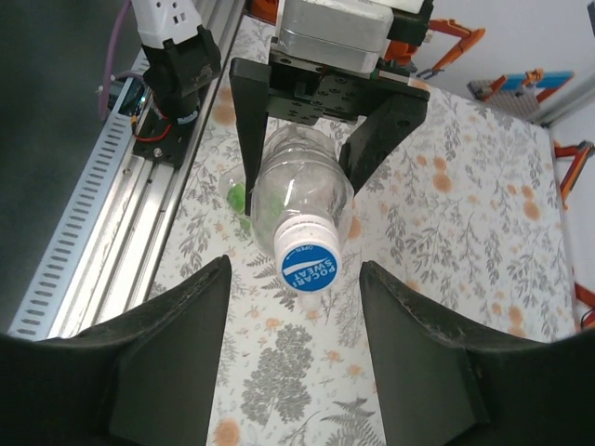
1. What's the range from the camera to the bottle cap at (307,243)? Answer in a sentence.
The bottle cap at (307,243) has a depth from the camera of 15.6 cm.
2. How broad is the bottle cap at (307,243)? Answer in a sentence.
A grasp on the bottle cap at (307,243) requires a jaw opening of about 2.8 cm.
